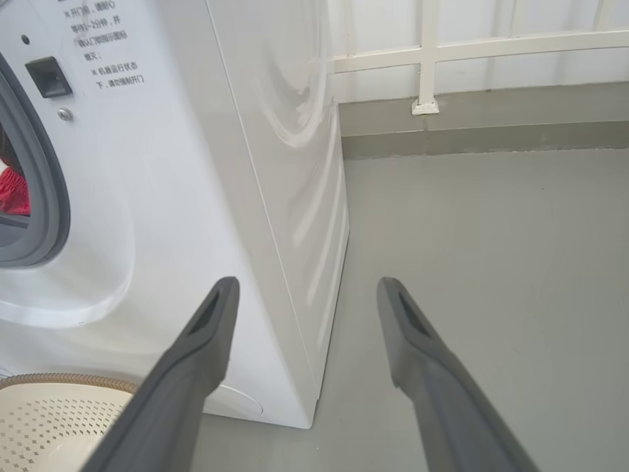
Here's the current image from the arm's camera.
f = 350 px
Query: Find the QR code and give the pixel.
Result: I can't spot any QR code.
Query: Which is at a greater distance from the camera, the spot at (276, 67) or the white railing at (428, 47)? Reply in plain English.
Result: Comparing the white railing at (428, 47) and the spot at (276, 67), the more distant object is the white railing at (428, 47).
